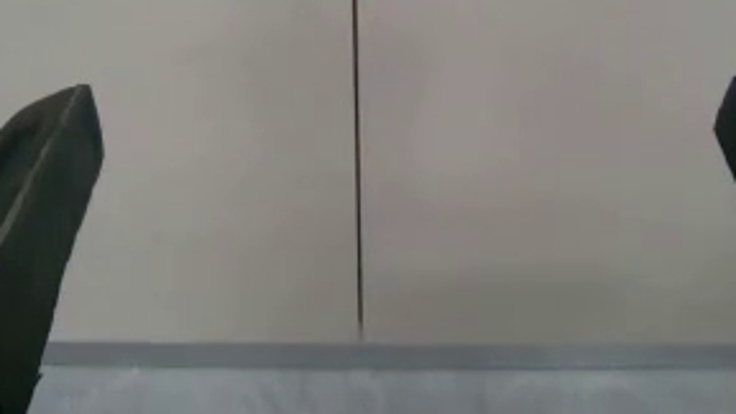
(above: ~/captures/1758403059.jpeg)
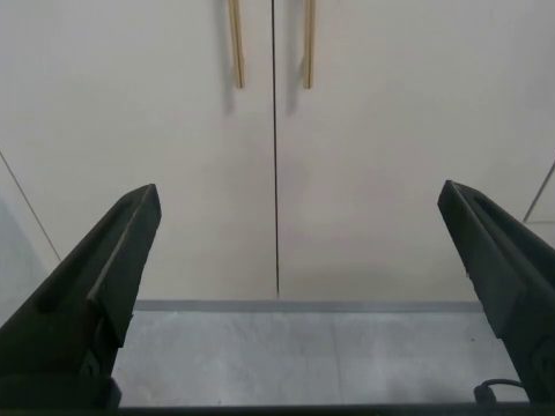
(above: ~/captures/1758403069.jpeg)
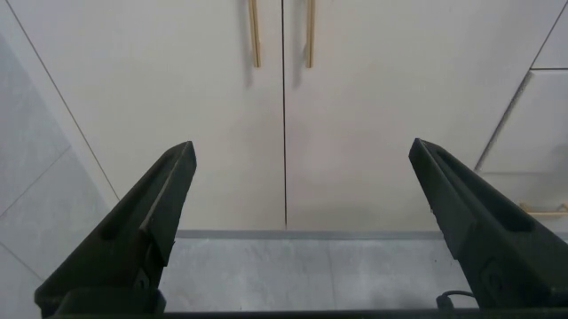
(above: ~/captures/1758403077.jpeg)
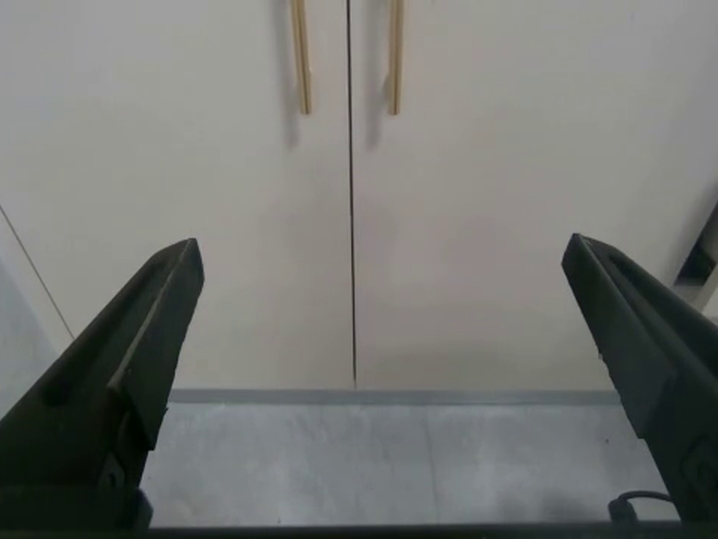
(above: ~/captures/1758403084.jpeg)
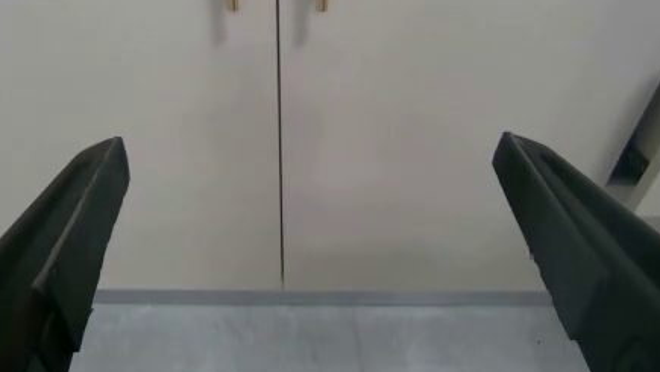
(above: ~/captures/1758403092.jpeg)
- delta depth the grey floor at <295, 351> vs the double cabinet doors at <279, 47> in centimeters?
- ~32.1 centimeters
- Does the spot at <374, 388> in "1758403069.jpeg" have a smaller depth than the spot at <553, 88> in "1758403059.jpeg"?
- No
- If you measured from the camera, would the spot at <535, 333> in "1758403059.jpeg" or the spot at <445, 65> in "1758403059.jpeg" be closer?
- The spot at <445, 65> in "1758403059.jpeg"
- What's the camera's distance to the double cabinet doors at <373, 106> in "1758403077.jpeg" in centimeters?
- ~50.6 centimeters
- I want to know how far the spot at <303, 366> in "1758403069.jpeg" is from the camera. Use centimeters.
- ~76.2 centimeters
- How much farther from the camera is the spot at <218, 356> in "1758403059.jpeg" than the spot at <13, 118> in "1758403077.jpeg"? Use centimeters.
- 41.5 centimeters
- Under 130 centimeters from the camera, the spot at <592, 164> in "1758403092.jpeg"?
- Yes
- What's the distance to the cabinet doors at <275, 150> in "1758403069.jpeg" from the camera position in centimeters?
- ~51.9 centimeters
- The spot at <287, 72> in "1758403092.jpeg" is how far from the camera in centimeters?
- ~49.6 centimeters
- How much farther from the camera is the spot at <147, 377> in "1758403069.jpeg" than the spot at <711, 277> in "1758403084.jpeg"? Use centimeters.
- 17.9 centimeters
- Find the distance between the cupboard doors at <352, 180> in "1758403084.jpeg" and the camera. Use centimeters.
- ~50.6 centimeters
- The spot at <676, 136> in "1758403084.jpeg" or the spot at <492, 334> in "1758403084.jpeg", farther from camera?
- The spot at <492, 334> in "1758403084.jpeg"
